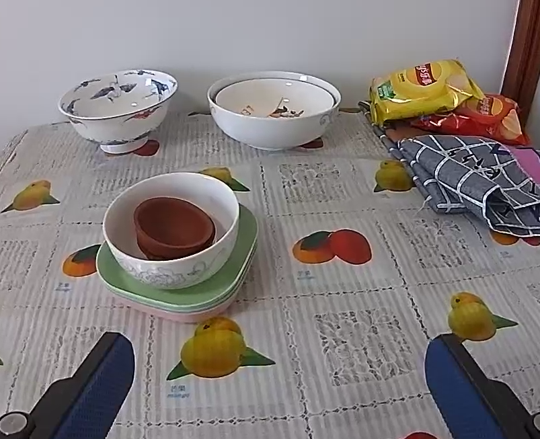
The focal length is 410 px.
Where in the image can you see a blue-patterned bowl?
(119, 107)

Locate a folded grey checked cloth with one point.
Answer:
(502,190)

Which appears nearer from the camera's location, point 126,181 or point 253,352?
point 253,352

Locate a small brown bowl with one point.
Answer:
(174, 225)

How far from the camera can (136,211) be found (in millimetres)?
352

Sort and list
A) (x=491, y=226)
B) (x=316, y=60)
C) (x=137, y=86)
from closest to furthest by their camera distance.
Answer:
(x=491, y=226), (x=137, y=86), (x=316, y=60)

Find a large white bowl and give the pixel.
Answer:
(274, 116)

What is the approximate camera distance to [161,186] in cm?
39.2

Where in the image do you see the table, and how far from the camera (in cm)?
(354, 338), 34.6 cm

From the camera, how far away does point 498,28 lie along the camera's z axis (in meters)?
0.682

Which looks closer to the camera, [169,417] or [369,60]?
[169,417]

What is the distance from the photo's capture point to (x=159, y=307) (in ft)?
1.089

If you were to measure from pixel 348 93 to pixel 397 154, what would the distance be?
0.687ft

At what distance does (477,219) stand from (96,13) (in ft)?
2.129

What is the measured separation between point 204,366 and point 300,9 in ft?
1.886

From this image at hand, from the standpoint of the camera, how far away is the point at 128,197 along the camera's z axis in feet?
1.214

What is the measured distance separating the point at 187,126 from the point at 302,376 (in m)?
0.459

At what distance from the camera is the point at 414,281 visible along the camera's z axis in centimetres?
40.2

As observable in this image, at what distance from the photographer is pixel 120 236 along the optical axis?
34.7cm

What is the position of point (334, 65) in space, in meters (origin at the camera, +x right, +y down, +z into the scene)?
(0.114, -0.275, 0.698)

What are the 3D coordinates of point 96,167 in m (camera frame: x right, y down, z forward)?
(-0.247, -0.075, 0.550)

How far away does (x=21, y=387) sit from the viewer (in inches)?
11.27
